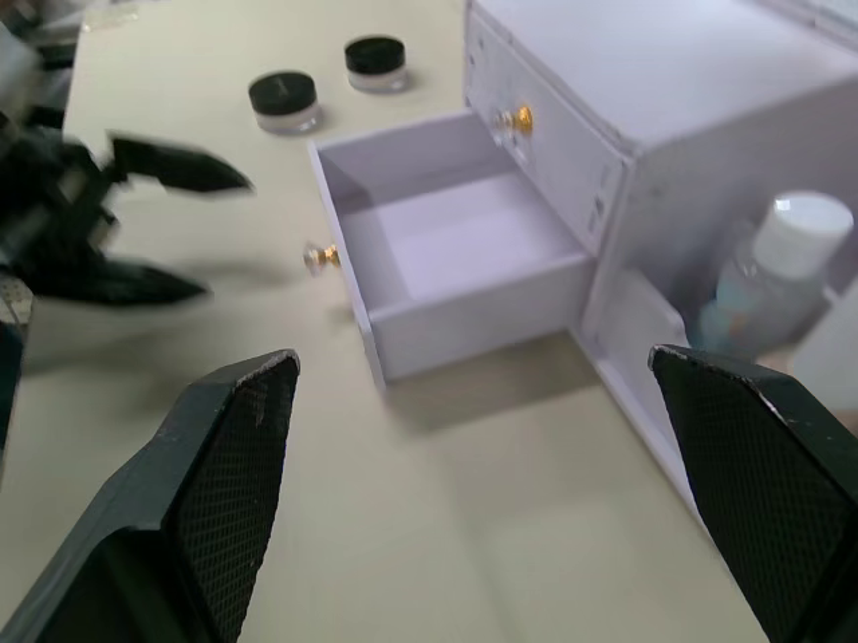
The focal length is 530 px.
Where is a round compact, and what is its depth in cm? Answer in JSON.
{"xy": [377, 56], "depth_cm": 46.1}
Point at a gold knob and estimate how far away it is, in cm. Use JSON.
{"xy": [516, 121], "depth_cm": 26.0}
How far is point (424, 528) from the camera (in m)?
0.23
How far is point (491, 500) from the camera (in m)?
0.23
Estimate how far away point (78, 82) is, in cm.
50.1
